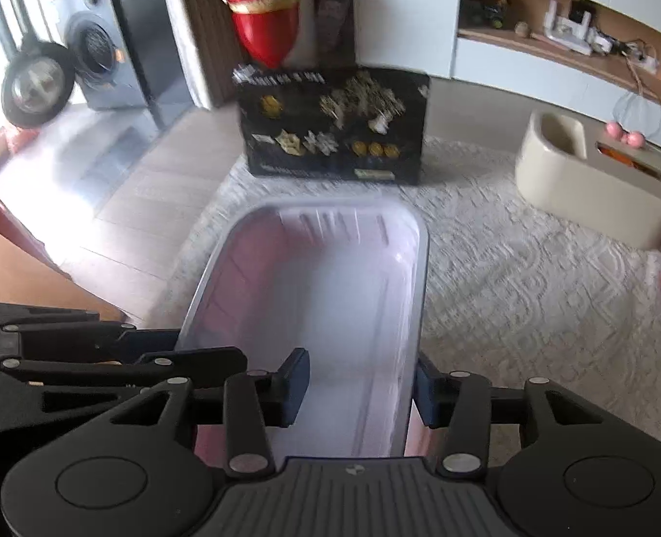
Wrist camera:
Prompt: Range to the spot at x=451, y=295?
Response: I'd estimate 0.371m.

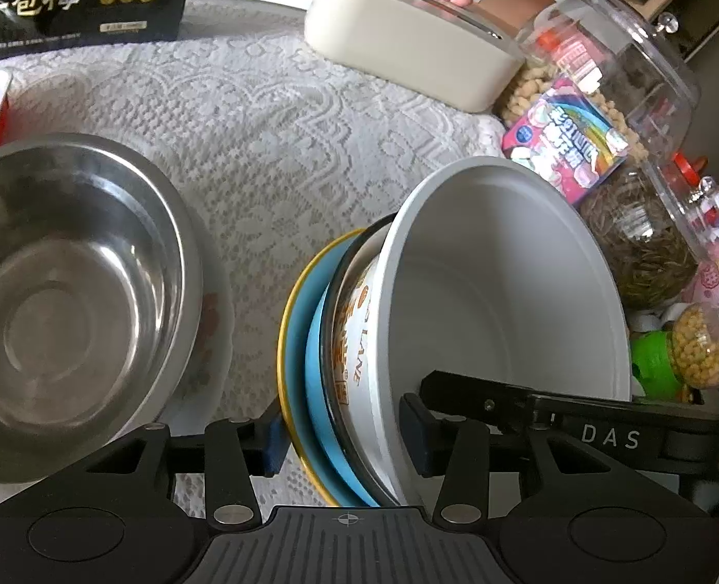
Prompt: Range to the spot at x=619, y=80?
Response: I'd estimate 0.342m.

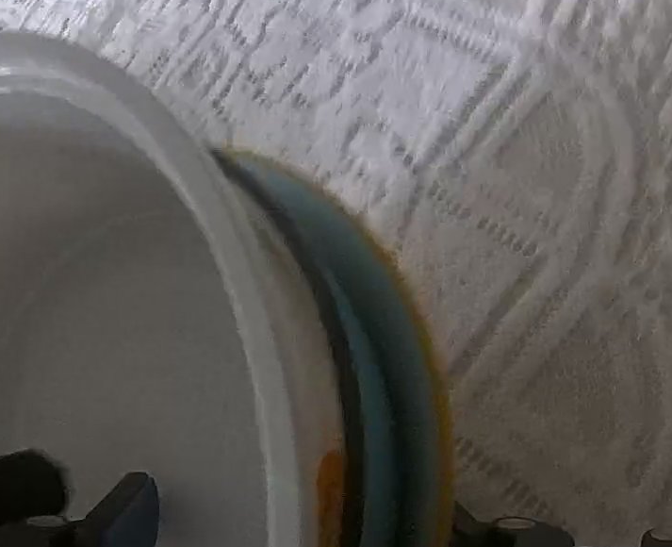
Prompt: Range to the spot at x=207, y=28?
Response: I'd estimate 0.281m.

